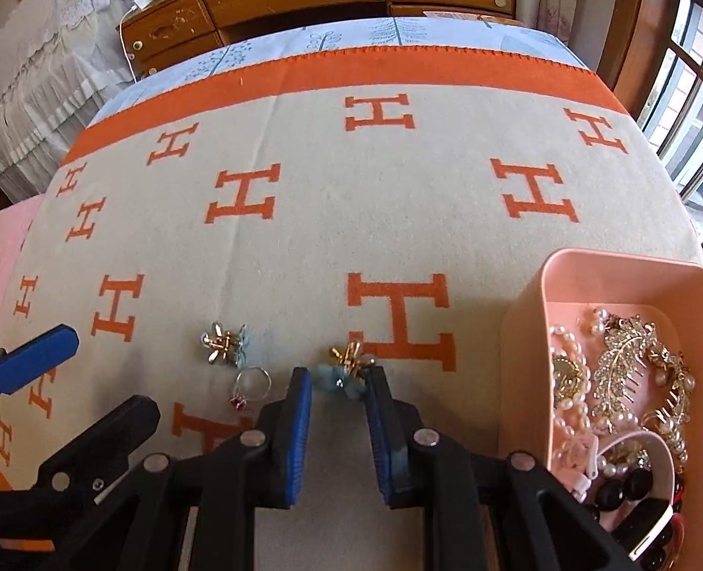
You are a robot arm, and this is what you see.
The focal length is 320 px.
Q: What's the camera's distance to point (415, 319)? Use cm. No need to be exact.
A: Depth: 14 cm.
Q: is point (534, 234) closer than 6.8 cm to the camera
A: No.
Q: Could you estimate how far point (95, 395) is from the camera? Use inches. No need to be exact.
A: Depth: 6 in.
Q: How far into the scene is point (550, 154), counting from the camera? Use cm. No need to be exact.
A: Somewhere near 17 cm.
